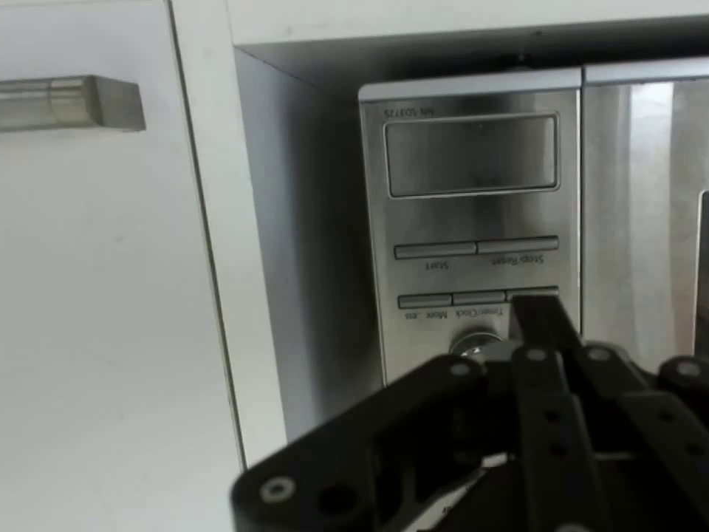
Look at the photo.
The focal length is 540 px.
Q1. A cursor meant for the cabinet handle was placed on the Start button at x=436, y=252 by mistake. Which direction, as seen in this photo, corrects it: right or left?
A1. Left.

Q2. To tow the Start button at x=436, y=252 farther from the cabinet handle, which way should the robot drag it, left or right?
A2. Right.

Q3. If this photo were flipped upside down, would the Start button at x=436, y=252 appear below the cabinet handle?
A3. No.

